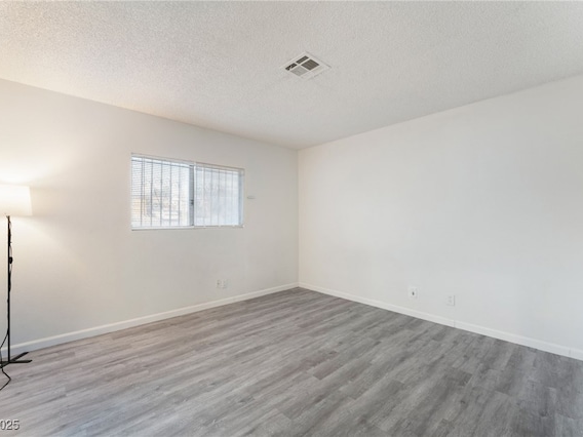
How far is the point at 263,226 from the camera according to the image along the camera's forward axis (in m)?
4.75

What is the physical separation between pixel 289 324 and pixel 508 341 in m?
2.39

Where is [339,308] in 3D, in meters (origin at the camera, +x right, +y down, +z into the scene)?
(0.71, 1.34, 4.03)

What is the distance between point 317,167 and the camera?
5.03 metres

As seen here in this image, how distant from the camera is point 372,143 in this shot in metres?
4.21

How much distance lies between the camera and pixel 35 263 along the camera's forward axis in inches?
108

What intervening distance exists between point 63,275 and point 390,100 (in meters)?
4.10

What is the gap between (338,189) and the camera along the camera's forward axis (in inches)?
185

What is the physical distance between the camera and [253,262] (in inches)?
180

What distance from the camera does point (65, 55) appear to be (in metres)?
2.21

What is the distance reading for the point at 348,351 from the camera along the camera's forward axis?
106 inches

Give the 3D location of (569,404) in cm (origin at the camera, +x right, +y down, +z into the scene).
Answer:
(198, 133, 194)

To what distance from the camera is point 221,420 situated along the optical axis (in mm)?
1769

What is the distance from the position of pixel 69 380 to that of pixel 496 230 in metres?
4.36

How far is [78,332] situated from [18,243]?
111 cm

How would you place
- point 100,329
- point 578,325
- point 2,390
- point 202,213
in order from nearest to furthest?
point 2,390 → point 578,325 → point 100,329 → point 202,213

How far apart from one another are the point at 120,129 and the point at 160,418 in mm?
3064

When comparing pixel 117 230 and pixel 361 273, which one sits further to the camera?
pixel 361 273

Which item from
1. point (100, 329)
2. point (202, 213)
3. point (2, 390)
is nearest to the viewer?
point (2, 390)

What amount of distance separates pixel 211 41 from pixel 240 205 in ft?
8.87

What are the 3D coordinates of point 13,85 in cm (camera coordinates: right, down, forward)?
(-272, -130, 262)

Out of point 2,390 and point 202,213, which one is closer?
point 2,390

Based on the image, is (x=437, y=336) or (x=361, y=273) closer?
(x=437, y=336)
